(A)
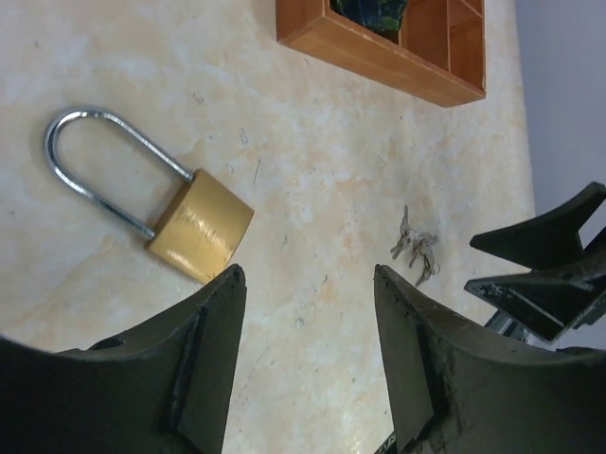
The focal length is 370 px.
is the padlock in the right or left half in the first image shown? left
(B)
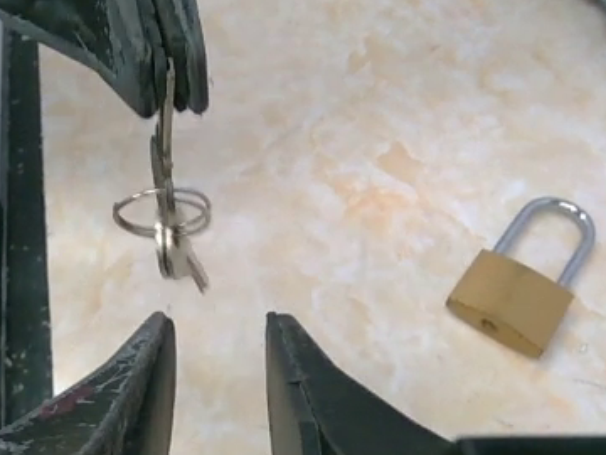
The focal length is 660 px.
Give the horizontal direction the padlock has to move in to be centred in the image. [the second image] left
